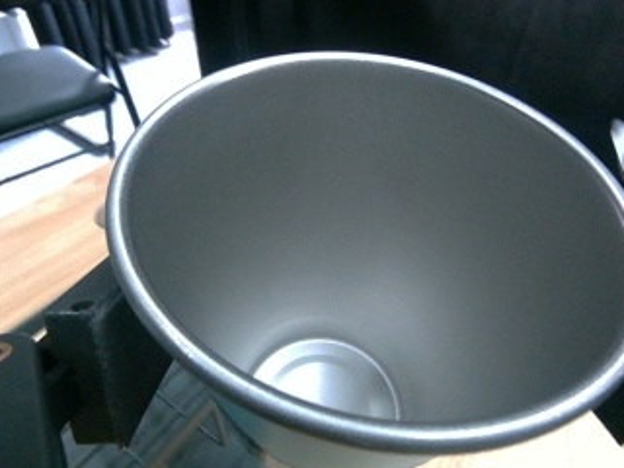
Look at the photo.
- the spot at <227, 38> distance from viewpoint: 132.4 centimeters
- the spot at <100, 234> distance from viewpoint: 37.2 centimeters
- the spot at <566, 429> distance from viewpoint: 25.2 centimeters
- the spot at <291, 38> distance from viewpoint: 146.8 centimeters
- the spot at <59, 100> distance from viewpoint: 92.5 centimeters
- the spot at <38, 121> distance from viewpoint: 90.4 centimeters
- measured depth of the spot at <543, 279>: 8.7 centimeters
